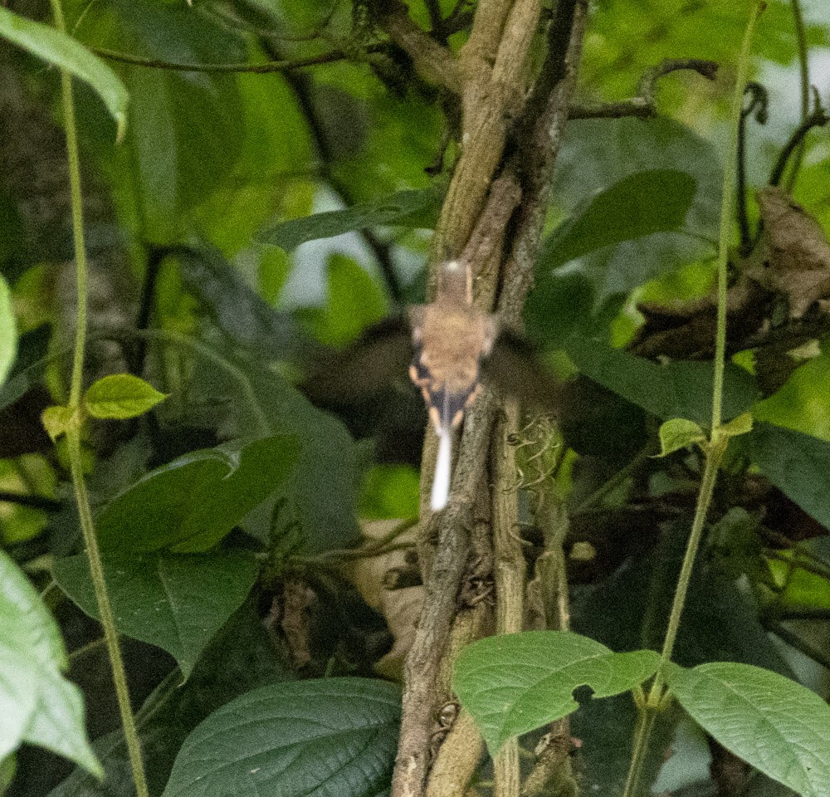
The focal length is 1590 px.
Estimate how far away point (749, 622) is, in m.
0.83
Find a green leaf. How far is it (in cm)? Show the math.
Location: (539, 679)
Opposite edges: (457, 694), (658, 657)
Apparent span = sqrt((658 - 457)^2 + (694 - 657)^2) = 204 px
Physical span: about 7.3 cm
Distance = focal length * physical span / apparent span = 1590 * 7.3 / 204 = 56.9 cm
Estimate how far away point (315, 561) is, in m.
0.79
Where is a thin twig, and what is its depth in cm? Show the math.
Location: (234, 66)
Opposite edges: (92, 51), (383, 46)
Apparent span = sqrt((383 - 92)^2 + (51 - 46)^2) = 291 px
Physical span: about 14.2 cm
Distance = focal length * physical span / apparent span = 1590 * 14.2 / 291 = 77.6 cm
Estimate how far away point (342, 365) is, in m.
0.65
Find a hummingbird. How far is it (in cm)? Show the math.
Location: (441, 364)
Opposite edges: (301, 387), (535, 359)
Apparent span = sqrt((535 - 301)^2 + (387 - 359)^2) = 236 px
Physical span: about 9.3 cm
Distance = focal length * physical span / apparent span = 1590 * 9.3 / 236 = 62.7 cm
